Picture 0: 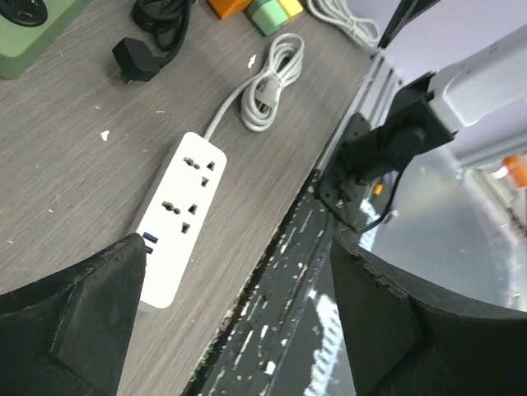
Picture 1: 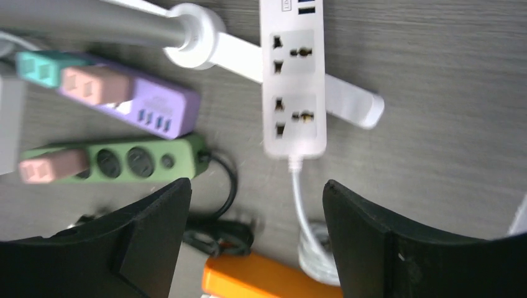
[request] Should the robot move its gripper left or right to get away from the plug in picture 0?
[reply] right
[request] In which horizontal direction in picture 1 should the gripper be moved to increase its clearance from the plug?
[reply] right
